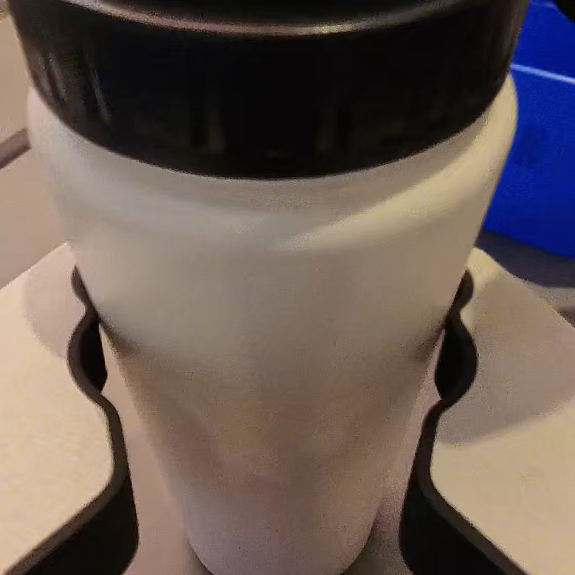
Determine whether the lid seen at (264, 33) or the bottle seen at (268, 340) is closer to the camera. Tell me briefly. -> The lid, it seems.
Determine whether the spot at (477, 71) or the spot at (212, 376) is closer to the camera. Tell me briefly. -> The spot at (477, 71), it seems.
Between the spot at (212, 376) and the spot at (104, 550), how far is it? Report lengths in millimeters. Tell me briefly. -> Straight line: 29 mm.
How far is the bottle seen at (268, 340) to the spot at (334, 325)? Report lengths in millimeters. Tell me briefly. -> Somewhere around 9 mm.
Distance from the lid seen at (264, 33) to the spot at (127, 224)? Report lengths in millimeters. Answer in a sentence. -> My estimate is 30 mm.
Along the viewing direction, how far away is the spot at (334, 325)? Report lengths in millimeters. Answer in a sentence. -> That's 82 mm.
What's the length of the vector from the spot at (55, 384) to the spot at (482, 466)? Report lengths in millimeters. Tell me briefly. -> Around 60 mm, point to point.
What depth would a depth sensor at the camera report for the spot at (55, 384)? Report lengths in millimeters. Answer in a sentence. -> It's about 86 mm away.
